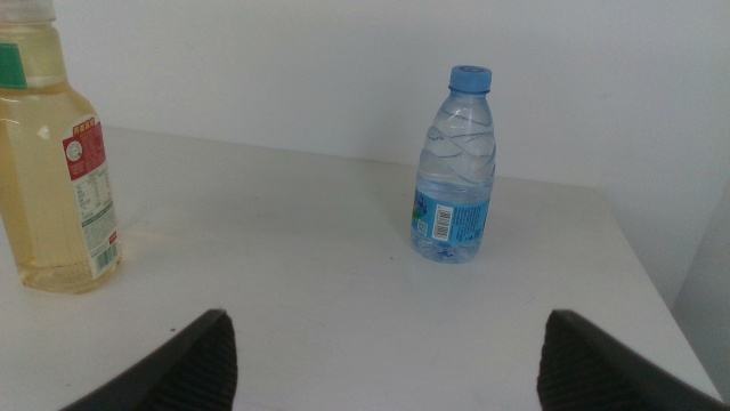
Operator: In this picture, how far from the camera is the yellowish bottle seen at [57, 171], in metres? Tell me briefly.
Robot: Measured from the camera, the yellowish bottle seen at [57, 171] is 0.337 metres away.
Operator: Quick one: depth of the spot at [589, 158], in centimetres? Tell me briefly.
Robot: The spot at [589, 158] is at a depth of 62.2 centimetres.
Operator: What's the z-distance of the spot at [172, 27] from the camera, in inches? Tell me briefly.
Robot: The spot at [172, 27] is at a depth of 24.2 inches.
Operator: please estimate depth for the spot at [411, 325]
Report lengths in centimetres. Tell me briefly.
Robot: The estimated depth of the spot at [411, 325] from the camera is 38.4 centimetres.
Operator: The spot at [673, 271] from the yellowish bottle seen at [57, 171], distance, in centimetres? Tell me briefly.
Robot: Straight-line distance, the spot at [673, 271] to the yellowish bottle seen at [57, 171]: 70.3 centimetres.
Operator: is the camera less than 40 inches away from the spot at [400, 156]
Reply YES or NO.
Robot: YES
